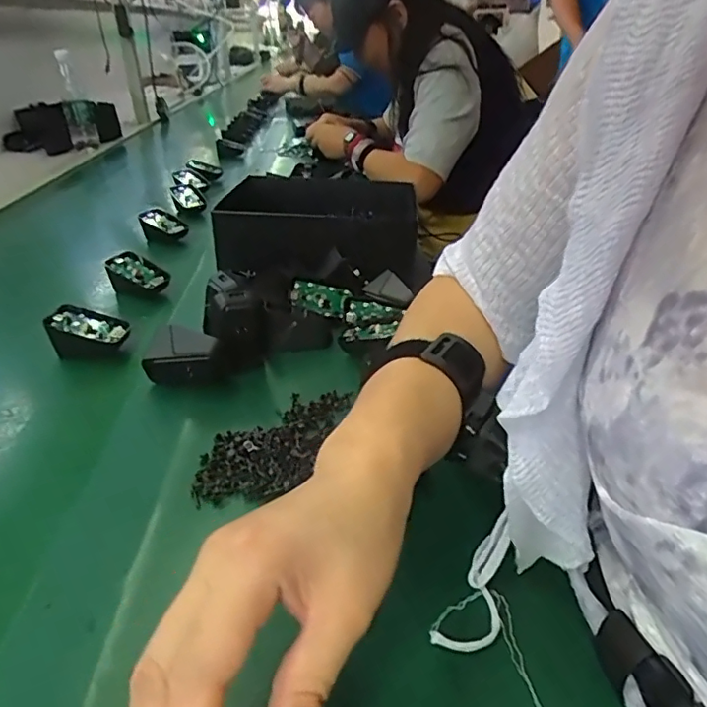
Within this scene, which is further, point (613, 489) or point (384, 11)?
point (384, 11)

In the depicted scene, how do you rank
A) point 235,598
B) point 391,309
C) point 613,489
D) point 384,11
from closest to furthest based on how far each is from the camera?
point 235,598, point 613,489, point 391,309, point 384,11

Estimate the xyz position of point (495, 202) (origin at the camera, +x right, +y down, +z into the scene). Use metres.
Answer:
(0.080, -0.085, 0.310)

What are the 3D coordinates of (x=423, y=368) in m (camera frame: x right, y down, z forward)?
(0.038, 0.008, 0.296)

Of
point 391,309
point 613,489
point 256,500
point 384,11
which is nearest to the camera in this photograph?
point 613,489

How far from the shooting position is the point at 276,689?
19.2 cm

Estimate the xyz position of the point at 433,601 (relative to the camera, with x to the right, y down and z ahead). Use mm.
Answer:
(42, 131, 290)

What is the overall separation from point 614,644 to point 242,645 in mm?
173

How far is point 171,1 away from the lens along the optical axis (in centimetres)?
221.0

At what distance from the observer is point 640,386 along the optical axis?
192mm

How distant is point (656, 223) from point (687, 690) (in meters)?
0.185

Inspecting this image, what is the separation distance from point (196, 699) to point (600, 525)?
0.725 feet

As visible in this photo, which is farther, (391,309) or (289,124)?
(289,124)

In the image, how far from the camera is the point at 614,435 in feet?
0.656

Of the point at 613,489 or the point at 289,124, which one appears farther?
the point at 289,124

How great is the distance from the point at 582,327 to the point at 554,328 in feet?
0.037

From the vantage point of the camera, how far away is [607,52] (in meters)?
0.221

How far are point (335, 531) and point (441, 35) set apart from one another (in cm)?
102.2

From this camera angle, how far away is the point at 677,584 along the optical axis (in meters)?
0.179

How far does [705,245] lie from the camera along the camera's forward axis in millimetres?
179

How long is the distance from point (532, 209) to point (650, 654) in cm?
21.2

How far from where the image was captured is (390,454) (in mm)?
243

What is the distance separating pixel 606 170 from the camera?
0.707 ft
